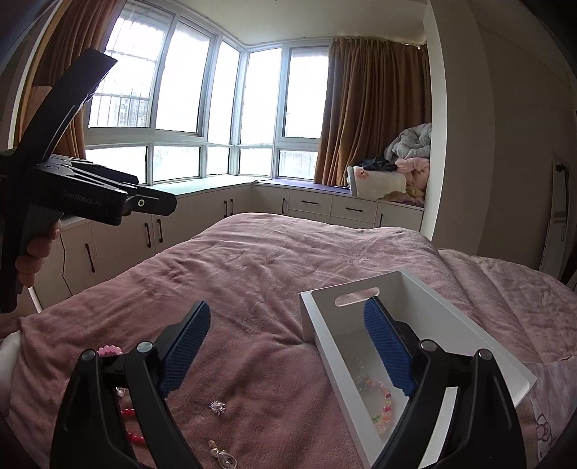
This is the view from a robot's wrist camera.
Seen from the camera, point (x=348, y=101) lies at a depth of six feet.
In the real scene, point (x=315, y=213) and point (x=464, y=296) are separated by five feet, point to point.
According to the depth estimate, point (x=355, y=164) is six feet from the camera.
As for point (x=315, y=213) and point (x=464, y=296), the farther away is point (x=315, y=213).
